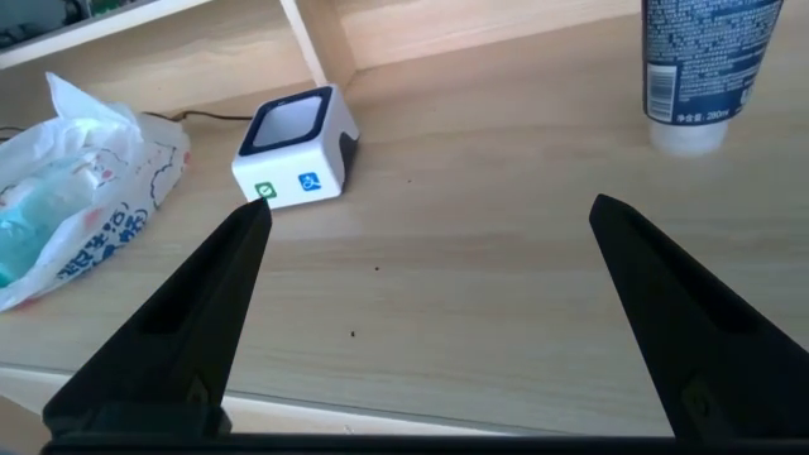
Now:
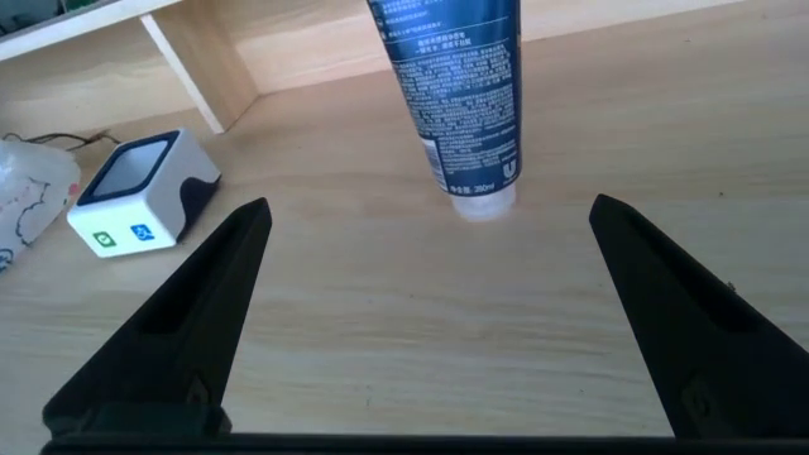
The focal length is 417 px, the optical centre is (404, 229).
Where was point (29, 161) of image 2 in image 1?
[150, 128]
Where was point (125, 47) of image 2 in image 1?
[224, 23]
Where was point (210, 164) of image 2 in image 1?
[352, 123]
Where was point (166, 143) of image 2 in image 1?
[319, 98]
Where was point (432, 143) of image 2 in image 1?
[673, 69]
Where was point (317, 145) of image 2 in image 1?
[454, 107]
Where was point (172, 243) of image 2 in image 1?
[338, 193]
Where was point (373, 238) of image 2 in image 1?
[569, 176]
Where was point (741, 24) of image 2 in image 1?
out of view
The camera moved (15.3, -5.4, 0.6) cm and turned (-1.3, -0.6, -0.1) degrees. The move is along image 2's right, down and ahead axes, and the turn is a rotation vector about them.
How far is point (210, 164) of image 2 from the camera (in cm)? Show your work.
In image 1: (352, 123)
Lens distortion: small
Without the rotation = (352, 123) rotated by (1.3, 0.6, 0.1) degrees = (356, 113)
Shift in x = 356 - 210 = 146 px
Pixels from centre = 356 - 404 = -48 px
Depth = (focal length × move right - pixels from centre × move ahead) / shift = (417 × 15.3 - (-48) × 0.6) / 146 = (6380.1 - (-28.8)) / 146 = 6408.9 / 146 = 43.9 cm
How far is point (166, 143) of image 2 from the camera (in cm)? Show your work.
In image 1: (319, 98)
Lens distortion: small
Without the rotation = (319, 98) rotated by (1.3, 0.6, 0.1) degrees = (323, 88)
Shift in x = 323 - 166 = 157 px
Pixels from centre = 323 - 404 = -81 px
Depth = (focal length × move right - pixels from centre × move ahead) / shift = (417 × 15.3 - (-81) × 0.6) / 157 = (6380.1 - (-48.6)) / 157 = 6428.7 / 157 = 40.9 cm
